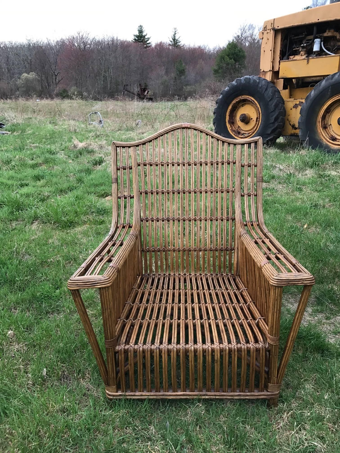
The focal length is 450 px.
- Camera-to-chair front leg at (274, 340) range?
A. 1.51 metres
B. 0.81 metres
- A
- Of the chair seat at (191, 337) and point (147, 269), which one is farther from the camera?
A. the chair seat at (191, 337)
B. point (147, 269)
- B
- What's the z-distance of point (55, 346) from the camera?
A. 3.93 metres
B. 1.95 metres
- B
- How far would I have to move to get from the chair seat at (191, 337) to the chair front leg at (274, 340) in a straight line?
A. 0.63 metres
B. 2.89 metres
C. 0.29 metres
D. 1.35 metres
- C
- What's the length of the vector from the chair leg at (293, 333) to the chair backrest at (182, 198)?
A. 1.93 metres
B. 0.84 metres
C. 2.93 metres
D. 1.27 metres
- B
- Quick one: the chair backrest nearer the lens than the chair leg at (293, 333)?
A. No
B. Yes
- A
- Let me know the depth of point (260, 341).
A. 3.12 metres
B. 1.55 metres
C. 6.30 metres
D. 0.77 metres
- B
